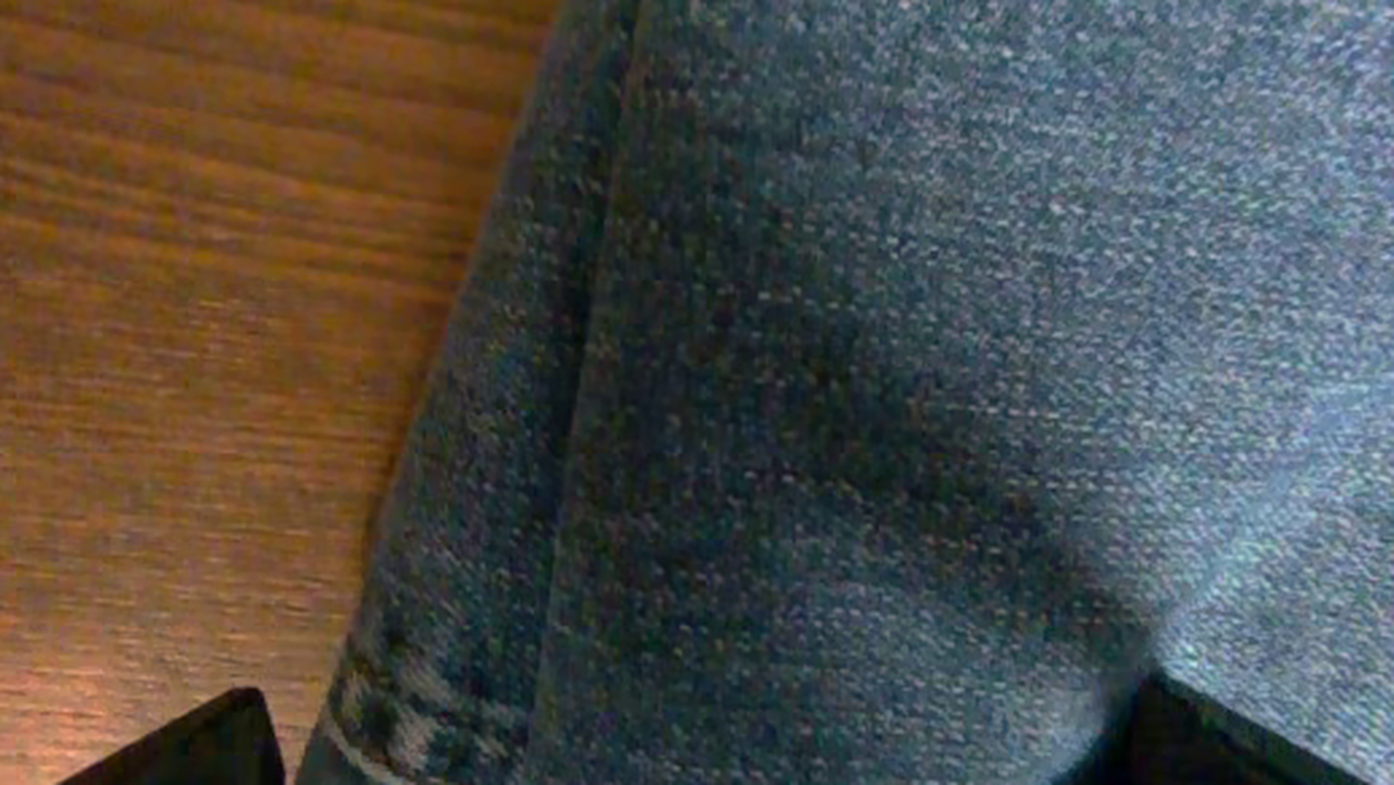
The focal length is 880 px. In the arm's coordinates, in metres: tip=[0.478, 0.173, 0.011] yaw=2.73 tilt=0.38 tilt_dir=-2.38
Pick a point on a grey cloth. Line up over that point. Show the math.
Grey cloth: at (1004, 389)
Spot straight below the gripper: (700, 733)
Gap right in the image ≈ 0.028 m
Gap up in the image ≈ 0.038 m
Image right, in the arm's axes = (cos(yaw), sin(yaw)) = (cos(2.73), sin(2.73)) = (-0.916, 0.400)
Image up, in the arm's axes = (-sin(yaw), cos(yaw)) = (-0.400, -0.916)
Move = gap right × image right + gap up × image up = 0.028 × (-0.916, 0.400) + 0.038 × (-0.400, -0.916) = (-0.041, -0.024) m
Target = tip + move = (0.478, 0.173) + (-0.041, -0.024) = (0.437, 0.149) m
Distance to move = √((-0.041)² + (-0.024)²) = 0.048 m
Lined up before the move (within 0.02 m)? 0.048 ≥ 0.02, so no
